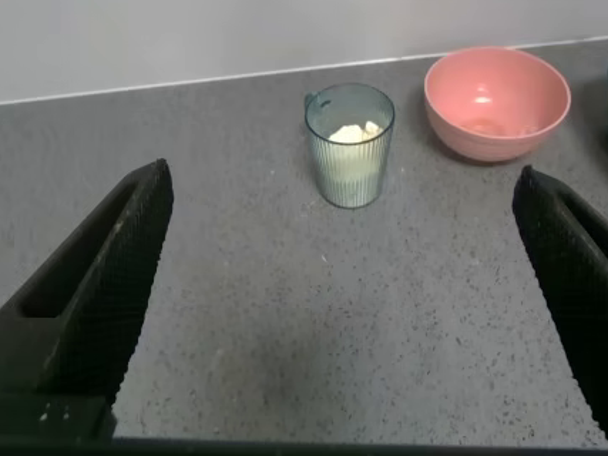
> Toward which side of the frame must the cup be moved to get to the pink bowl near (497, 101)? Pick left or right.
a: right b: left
a
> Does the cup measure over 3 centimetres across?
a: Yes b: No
a
